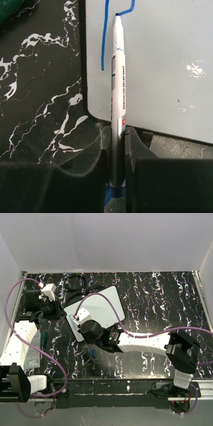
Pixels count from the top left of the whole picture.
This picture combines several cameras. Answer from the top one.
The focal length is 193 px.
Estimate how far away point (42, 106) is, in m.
0.258
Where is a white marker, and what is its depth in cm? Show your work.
Location: (118, 80)
Edge pixels: (116, 197), (119, 15)
Apparent span = √((119 - 116)² + (197 - 15)²) = 182 px
Actual span ≈ 12.4 cm
Distance = focal length · actual span / apparent span = 193 · 12.4 / 182 = 13.1 cm
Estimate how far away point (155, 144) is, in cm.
25.7
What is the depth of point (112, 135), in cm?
13.1
